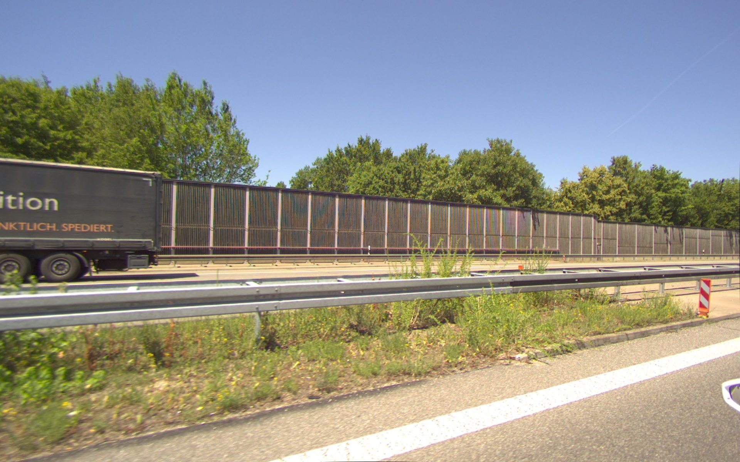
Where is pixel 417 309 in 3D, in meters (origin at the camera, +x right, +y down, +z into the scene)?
(0.73, 1.20, 6.25)

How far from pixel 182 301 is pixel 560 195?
168 ft

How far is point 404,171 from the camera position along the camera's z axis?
44.1m

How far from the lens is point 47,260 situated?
1355 centimetres

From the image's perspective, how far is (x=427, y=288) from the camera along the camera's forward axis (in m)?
5.68

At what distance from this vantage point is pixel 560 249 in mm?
38453

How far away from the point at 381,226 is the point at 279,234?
7.66 metres

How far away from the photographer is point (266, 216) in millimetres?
23956

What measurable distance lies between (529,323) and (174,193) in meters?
14.1

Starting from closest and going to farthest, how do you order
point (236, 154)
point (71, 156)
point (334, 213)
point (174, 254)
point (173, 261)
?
point (174, 254)
point (173, 261)
point (71, 156)
point (334, 213)
point (236, 154)

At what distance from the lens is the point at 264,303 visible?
14.8 ft

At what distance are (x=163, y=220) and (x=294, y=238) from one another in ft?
35.2

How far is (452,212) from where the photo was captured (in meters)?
31.5

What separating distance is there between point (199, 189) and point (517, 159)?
102ft

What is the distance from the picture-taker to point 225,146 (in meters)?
25.4

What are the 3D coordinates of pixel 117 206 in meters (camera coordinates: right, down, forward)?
(-9.34, -0.95, 13.86)

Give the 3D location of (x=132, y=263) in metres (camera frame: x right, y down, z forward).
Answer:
(-8.91, 1.07, 14.05)

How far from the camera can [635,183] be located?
4692 centimetres

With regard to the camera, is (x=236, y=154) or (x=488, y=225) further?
(x=488, y=225)

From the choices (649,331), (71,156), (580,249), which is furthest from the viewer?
(580,249)

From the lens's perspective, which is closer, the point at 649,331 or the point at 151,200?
the point at 649,331

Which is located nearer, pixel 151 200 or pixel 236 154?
pixel 151 200

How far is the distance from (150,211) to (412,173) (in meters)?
32.7
